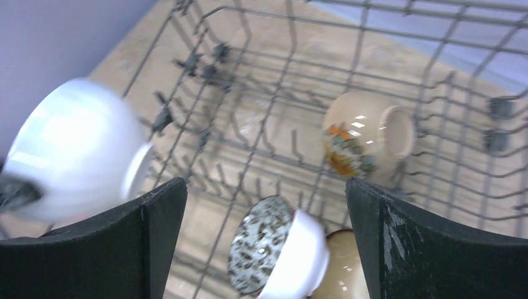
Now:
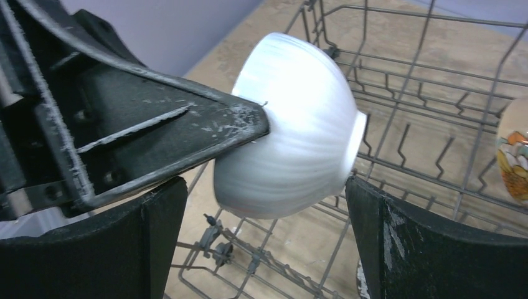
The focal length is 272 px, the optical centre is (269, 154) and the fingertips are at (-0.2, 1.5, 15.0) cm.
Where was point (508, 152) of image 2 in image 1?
[329, 141]
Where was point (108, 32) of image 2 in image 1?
out of view
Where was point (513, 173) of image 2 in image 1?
[334, 158]
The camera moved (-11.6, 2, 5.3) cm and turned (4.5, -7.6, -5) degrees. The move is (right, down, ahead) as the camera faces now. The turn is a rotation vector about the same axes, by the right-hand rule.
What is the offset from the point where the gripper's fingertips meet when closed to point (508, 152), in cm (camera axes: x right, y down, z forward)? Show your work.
Same point in image 1: (329, 141)
Lens distortion: small
Corrected for the turn = (329, 141) rotated by (-4.5, 7.6, 5) degrees = (368, 169)
Shift in x = 368 − 508 = -140 px
Pixels from centre = 368 − 269 = 99 px
Depth = (focal length × move right − pixels from centre × move ahead) / shift = (272 × (-11.6) − 99 × 5.3) / (-140) = (-3155.2 − 524.7) / (-140) = -3679.9 / (-140) = 26.3 cm
Right of the camera ≈ 23.6 cm
Down from the camera ≈ -0.1 cm
From the fingertips = (right, down, depth) − fingertips = (23.6, -0.1, 26.3) − (-0.2, 1.5, 15.0) = (23.8, -1.6, 11.3) cm
Would the fingertips close on that exact spot? no
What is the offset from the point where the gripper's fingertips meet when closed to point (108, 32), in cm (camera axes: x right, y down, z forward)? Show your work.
Same point in image 1: out of view, so can't triangulate
Depth by eye ≈ 14.9 cm
Right of the camera = (x − centre x) × depth / focal length = (108 − 269) × 14.9 / 272 = -8.8 cm
Down from the camera = (y − centre y) × depth / focal length = (32 − 154) × 14.9 / 272 = -6.7 cm
From the fingertips = (right, down, depth) − fingertips = (-8.8, -6.7, 14.9) − (-0.2, 1.5, 15.0) = (-8.6, -8.2, -0.1) cm
Would the fingertips close on that exact spot? no
